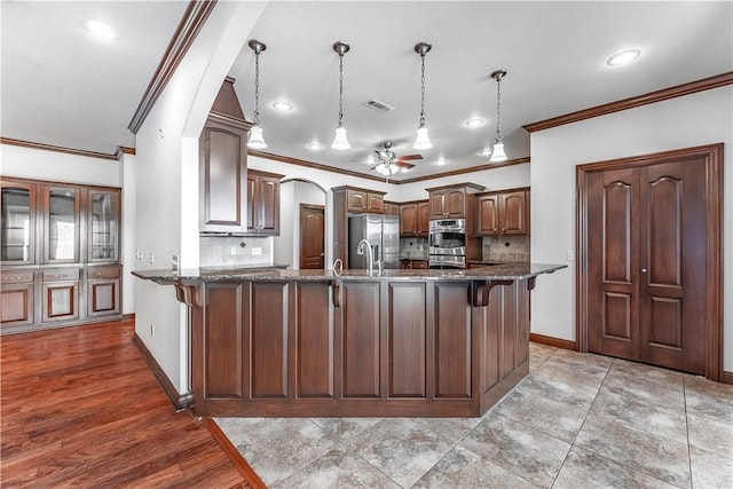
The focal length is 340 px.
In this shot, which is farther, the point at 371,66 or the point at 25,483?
the point at 371,66

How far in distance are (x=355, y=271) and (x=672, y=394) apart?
110 inches

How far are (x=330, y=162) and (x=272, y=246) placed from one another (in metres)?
2.08

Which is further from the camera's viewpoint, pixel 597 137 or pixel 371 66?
pixel 597 137

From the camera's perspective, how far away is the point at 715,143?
3.03 metres

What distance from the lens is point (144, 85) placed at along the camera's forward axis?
309 centimetres

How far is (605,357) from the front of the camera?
362 cm

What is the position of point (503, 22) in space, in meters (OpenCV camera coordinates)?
(0.91, -1.48, 2.24)

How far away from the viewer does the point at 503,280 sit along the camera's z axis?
2170mm

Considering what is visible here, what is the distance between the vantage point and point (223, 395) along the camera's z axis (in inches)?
95.3

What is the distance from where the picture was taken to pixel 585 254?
3.77 meters

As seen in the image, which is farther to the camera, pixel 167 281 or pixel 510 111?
pixel 510 111

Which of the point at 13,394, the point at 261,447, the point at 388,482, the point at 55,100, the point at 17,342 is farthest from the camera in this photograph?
the point at 17,342

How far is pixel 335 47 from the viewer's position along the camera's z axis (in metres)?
2.49

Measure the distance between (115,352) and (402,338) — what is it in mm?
3470

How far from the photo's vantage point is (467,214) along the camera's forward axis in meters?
5.93

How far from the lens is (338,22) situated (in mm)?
2221

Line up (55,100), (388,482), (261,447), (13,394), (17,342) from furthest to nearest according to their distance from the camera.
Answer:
1. (17,342)
2. (55,100)
3. (13,394)
4. (261,447)
5. (388,482)

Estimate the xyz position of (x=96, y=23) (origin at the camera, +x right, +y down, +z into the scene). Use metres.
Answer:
(-1.80, -1.47, 2.24)

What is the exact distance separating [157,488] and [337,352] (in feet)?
3.94

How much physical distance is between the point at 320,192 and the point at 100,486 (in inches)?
261

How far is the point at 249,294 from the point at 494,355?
189 centimetres

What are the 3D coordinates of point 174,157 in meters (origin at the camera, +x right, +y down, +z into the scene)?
(-1.53, -0.69, 2.67)
